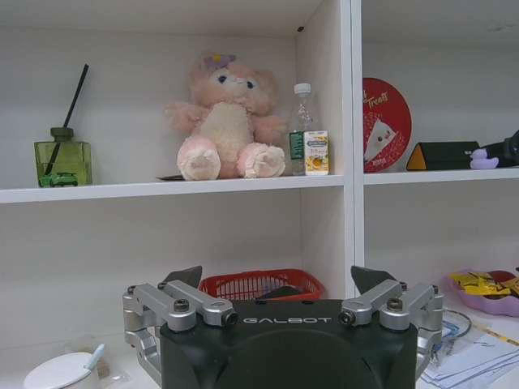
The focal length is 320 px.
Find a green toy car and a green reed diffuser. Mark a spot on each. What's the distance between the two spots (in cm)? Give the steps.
Green toy car: pixel (53, 180), depth: about 49.6 cm
Green reed diffuser: pixel (63, 160), depth: about 63.8 cm
Gap across the image: about 8.7 cm
Depth gap = 63.8 - 49.6 = 14.2 cm
Distance = sqrt(gap across the image^2 + depth gap^2) = sqrt(8.7^2 + 14.2^2) = 16.7 cm
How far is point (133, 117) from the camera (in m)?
0.696
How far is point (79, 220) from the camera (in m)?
0.689
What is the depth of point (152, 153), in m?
0.710
